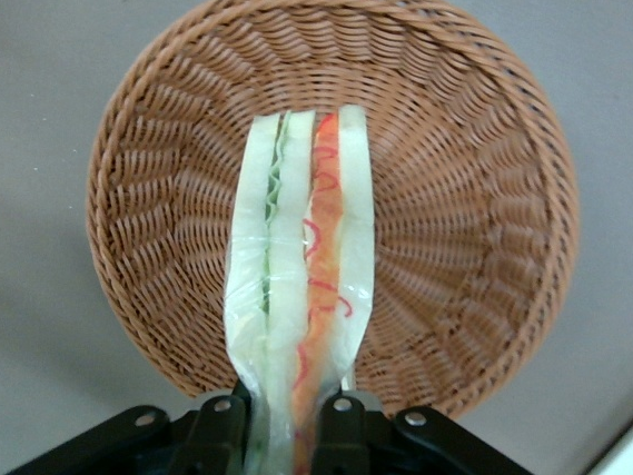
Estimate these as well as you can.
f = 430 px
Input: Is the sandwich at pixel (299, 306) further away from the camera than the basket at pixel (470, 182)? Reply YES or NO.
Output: NO
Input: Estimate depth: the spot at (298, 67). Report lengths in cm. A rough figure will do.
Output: approx. 27 cm
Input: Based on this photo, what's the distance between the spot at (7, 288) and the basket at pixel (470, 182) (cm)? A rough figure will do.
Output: approx. 37 cm
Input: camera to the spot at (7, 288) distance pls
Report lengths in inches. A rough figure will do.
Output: approx. 14 in
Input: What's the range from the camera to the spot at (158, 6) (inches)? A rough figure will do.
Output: approx. 11 in
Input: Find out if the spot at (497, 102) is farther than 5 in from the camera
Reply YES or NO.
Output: YES
